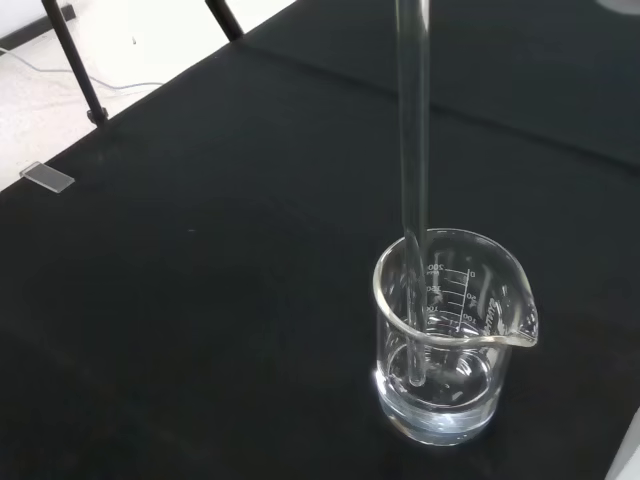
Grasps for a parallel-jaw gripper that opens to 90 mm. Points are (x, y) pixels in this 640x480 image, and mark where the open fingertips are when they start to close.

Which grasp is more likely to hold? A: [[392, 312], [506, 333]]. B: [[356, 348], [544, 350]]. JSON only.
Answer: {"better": "B", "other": "too_narrow"}

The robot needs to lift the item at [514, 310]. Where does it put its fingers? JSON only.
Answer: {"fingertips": [[353, 306], [549, 339]]}

